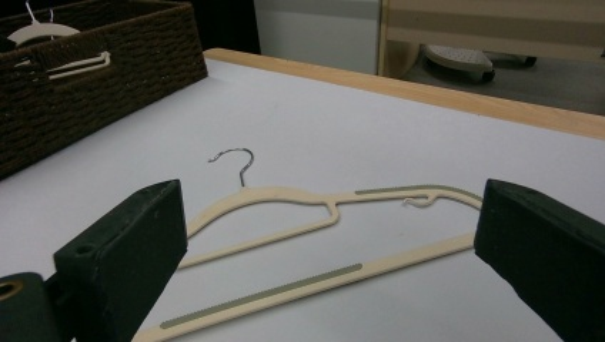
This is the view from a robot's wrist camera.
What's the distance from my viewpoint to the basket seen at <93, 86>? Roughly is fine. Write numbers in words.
forty-one centimetres

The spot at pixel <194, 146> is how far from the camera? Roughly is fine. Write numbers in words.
thirty-eight centimetres

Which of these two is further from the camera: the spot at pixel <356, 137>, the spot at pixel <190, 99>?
the spot at pixel <190, 99>

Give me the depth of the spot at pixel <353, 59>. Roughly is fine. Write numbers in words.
one hundred fifty-five centimetres

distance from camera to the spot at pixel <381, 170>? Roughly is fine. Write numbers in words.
thirty-two centimetres

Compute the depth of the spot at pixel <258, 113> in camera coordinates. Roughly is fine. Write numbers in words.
forty-three centimetres

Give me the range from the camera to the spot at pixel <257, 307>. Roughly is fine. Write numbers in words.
twenty-two centimetres

